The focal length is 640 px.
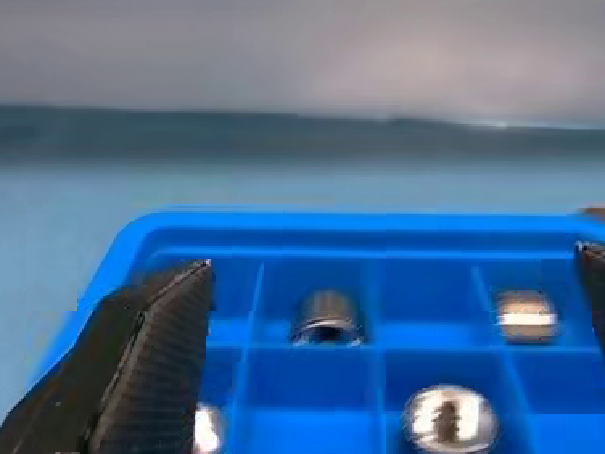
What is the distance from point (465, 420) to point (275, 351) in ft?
0.26

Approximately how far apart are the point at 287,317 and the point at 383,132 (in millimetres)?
263

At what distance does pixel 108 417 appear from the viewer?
0.216ft

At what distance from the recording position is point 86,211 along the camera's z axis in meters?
0.45

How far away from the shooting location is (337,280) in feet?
1.03

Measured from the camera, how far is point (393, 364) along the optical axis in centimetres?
26.5

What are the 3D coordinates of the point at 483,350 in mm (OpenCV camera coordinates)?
(75, 51, 263)

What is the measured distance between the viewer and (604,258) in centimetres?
9.2

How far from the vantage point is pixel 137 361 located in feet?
0.24

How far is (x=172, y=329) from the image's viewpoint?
0.08 meters

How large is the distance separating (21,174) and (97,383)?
47.5 cm

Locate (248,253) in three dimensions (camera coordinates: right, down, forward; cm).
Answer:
(-2.6, 1.3, 31.7)

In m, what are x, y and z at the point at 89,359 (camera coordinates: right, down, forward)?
(-0.023, 0.015, 0.072)

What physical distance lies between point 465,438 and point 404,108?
0.39 meters

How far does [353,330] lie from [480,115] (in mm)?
347

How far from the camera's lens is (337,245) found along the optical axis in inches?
12.49

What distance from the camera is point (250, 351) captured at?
0.882 feet
